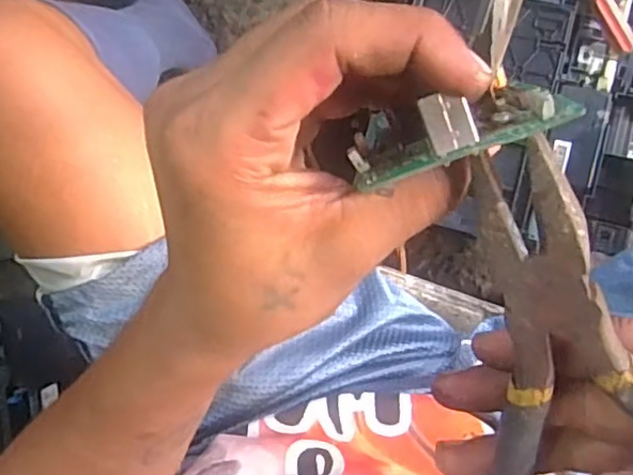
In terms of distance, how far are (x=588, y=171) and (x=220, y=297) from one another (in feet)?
1.83

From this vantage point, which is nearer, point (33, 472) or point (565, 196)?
point (565, 196)

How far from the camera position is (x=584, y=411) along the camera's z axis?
0.21 metres

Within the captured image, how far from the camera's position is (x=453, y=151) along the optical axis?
16.9cm

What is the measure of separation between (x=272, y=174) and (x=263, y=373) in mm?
295

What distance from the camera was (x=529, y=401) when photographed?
0.648ft

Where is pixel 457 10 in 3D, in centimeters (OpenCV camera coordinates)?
(15.6, -25.2, 70.2)

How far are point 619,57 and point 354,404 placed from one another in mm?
487

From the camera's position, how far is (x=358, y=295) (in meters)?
0.50

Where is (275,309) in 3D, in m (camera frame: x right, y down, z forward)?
(-0.012, 0.022, 0.195)

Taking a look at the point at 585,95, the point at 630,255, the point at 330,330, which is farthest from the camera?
the point at 585,95

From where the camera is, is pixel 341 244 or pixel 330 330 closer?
pixel 341 244

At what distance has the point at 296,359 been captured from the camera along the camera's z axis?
0.45 m

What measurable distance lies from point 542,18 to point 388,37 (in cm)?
59.5

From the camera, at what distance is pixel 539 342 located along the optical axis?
19.0cm

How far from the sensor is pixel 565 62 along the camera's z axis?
0.67 metres

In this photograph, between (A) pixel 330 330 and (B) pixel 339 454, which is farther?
(A) pixel 330 330

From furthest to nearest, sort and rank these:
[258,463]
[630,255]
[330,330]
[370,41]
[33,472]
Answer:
[630,255] → [330,330] → [258,463] → [33,472] → [370,41]

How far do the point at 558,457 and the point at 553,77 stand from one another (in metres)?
0.53

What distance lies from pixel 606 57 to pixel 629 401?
584 millimetres

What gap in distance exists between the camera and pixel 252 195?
17.0 cm

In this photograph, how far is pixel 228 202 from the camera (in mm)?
169

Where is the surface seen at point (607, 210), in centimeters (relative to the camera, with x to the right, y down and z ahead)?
(30.8, -2.9, 66.8)
